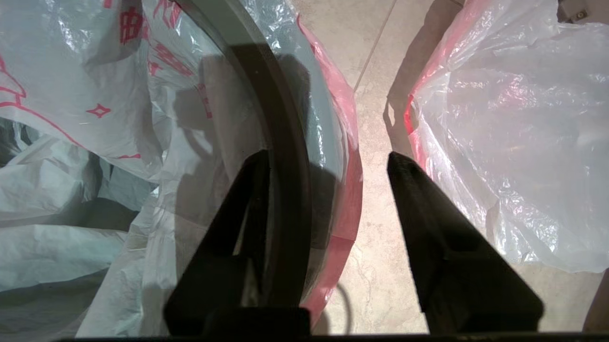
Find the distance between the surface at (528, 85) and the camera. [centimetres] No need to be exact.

36 cm from the camera.

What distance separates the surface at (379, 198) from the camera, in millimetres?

Depth: 422 mm.

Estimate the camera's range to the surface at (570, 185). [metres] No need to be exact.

It's about 0.40 m away.

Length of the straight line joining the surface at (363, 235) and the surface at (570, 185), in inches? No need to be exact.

The distance is about 11 in.

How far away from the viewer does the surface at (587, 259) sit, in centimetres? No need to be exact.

It's roughly 38 cm from the lens.

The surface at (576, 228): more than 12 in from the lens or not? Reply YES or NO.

YES.

